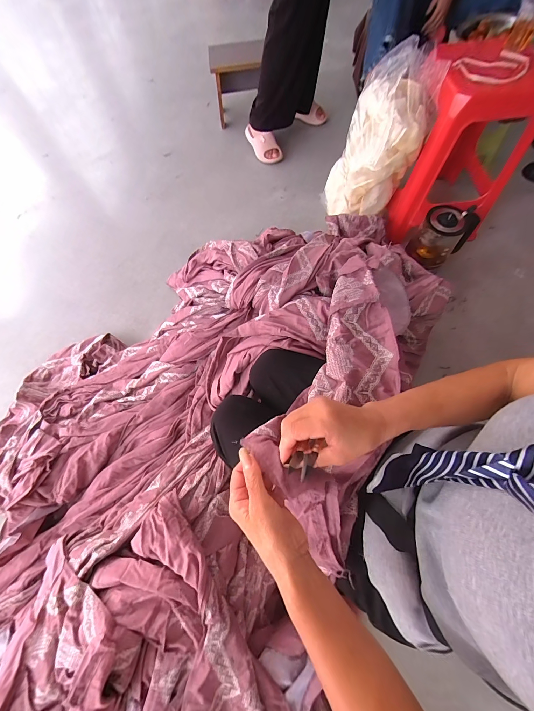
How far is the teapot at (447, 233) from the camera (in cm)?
89.2
